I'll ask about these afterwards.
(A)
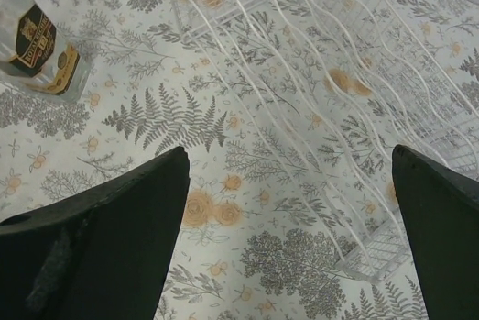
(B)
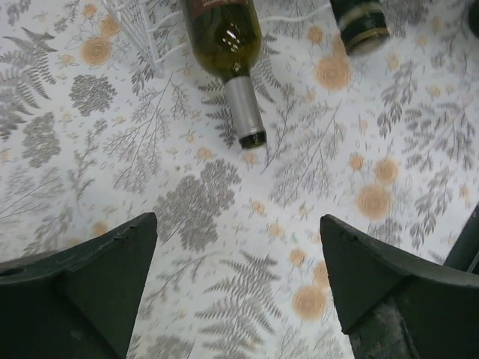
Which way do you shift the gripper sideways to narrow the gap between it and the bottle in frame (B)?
Right.
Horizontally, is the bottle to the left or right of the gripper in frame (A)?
Left.
